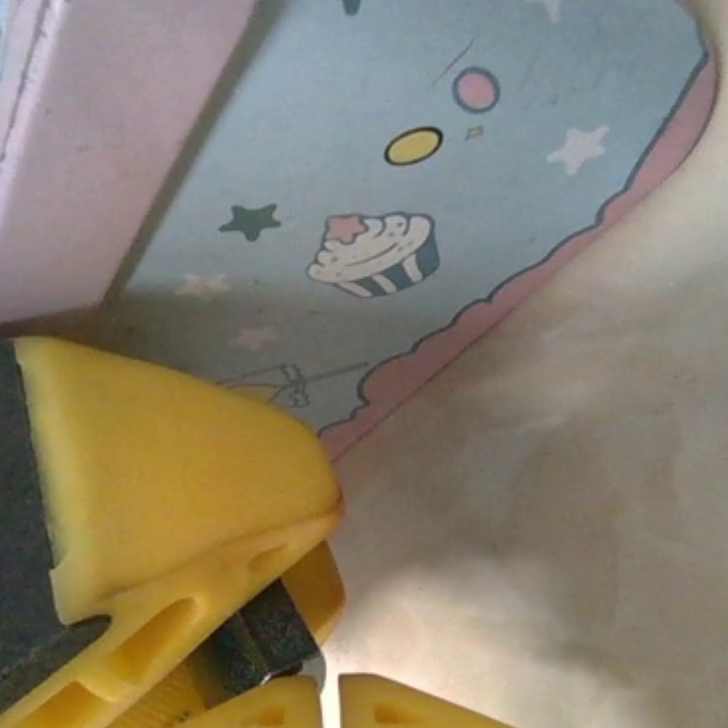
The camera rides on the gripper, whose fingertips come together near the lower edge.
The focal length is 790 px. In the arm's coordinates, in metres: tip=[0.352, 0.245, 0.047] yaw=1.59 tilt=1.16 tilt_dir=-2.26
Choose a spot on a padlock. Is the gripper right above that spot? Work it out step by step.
Padlock: at (273, 633)
Where the gripper would land: (323, 713)
Error right in the image: about -0.008 m
Error up in the image: about 0.009 m
Image right, in the arm's axes = (cos(yaw), sin(yaw)) = (cos(1.59), sin(1.59)) = (-0.019, 1.000)
Image up, in the arm's axes = (-sin(yaw), cos(yaw)) = (-1.000, -0.019)
Move = error right * image right + error up * image up = -0.008 * (-0.019, 1.000) + 0.009 * (-1.000, -0.019) = (-0.009, -0.008) m
Target = tip + move = (0.352, 0.245) + (-0.009, -0.008) = (0.343, 0.237) m
Length of the move = sqrt((-0.009)^2 + (-0.008)^2) = 0.012 m
Lined up (within 0.02 m)? 0.012 < 0.02, so yes
